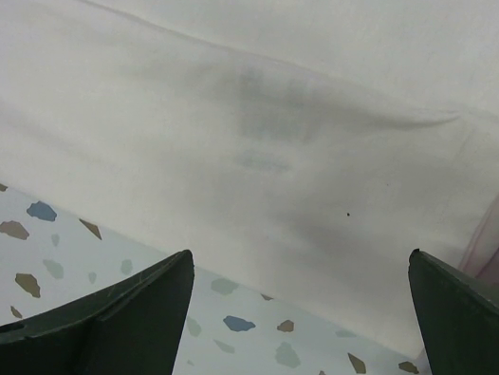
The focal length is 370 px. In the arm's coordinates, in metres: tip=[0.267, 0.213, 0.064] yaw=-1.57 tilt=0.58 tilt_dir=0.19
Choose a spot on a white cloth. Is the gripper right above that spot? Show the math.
White cloth: at (301, 181)
Where the gripper would land: (313, 219)
Error right in the image ≈ -0.006 m
Error up in the image ≈ 0.020 m
Image right, in the arm's axes = (cos(yaw), sin(yaw)) = (cos(-1.57), sin(-1.57)) = (0.001, -1.000)
Image up, in the arm's axes = (-sin(yaw), cos(yaw)) = (1.000, 0.001)
Move = error right × image right + error up × image up = -0.006 × (0.001, -1.000) + 0.020 × (1.000, 0.001) = (0.020, 0.006) m
Goal = tip + move = (0.267, 0.213) + (0.020, 0.006) = (0.287, 0.219) m
Length of the move = √(0.020² + 0.006²) = 0.021 m
Lined up (within 0.02 m)? 0.021 ≥ 0.02, so no
